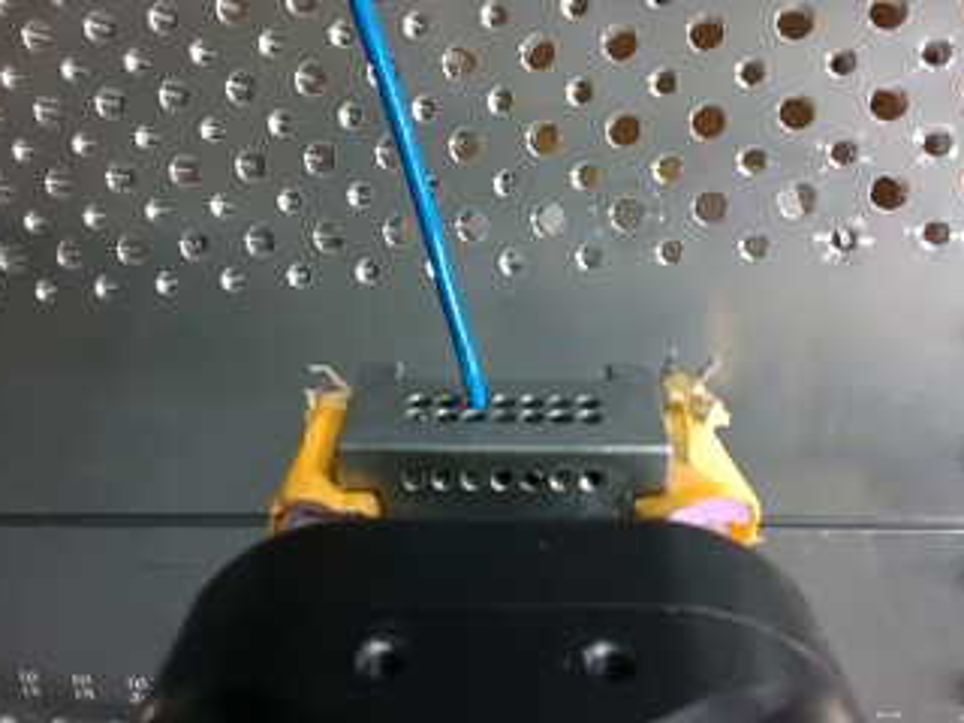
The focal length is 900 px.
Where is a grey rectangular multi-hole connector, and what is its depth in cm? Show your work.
Location: (549, 456)
Opposite edges: (341, 441), (667, 441)
Apparent span = 667 - 341 = 326 px
Real span ≈ 4.3 cm
Depth = focal length * real span / apparent span = 900 * 4.3 / 326 = 11.9 cm
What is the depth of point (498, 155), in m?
0.23
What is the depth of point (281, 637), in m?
0.08
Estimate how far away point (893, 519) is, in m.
0.22
